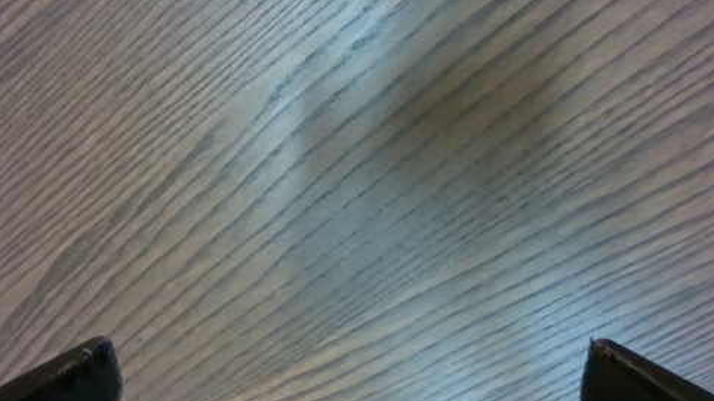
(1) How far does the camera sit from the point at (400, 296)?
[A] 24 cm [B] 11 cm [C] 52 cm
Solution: A
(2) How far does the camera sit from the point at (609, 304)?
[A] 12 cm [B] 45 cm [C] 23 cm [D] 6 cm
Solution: C
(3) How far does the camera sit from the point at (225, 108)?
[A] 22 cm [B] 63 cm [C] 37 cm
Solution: A
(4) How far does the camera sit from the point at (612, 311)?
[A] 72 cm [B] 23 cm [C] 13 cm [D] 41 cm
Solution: B
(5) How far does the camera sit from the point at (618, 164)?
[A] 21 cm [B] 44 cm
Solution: A
